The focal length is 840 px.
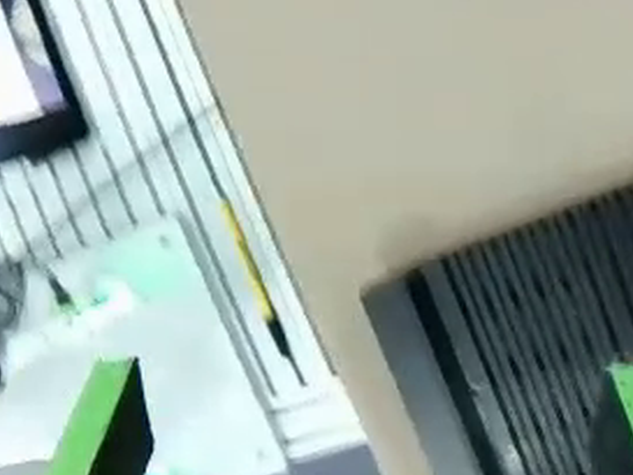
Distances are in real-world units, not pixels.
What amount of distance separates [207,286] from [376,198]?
24.1 centimetres

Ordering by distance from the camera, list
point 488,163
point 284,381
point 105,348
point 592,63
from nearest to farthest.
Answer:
point 592,63, point 488,163, point 105,348, point 284,381

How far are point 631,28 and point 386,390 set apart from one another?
280 mm

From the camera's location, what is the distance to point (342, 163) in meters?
0.524

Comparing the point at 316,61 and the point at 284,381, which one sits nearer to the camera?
the point at 316,61

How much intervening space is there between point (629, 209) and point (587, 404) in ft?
0.407

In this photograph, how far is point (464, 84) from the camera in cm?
49.2

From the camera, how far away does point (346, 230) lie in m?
0.532

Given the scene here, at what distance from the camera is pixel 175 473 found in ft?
2.450

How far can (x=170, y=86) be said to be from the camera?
27.37 inches

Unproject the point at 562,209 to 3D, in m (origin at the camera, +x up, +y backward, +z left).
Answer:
(0.016, -0.491, -0.150)

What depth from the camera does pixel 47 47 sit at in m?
0.707

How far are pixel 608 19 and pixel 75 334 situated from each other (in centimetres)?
47.8

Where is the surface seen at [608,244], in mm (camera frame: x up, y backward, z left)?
(-6, -469, -172)

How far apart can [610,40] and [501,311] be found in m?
0.176

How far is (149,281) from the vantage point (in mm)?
719

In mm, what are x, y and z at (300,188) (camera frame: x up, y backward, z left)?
(31, -534, 11)

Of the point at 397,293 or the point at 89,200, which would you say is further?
the point at 89,200

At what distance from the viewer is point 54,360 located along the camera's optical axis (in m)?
0.624

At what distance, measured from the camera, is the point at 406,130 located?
0.508 meters

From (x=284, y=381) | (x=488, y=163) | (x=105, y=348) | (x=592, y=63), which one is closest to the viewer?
(x=592, y=63)

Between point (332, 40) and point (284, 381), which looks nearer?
point (332, 40)

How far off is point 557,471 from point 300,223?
9.13 inches
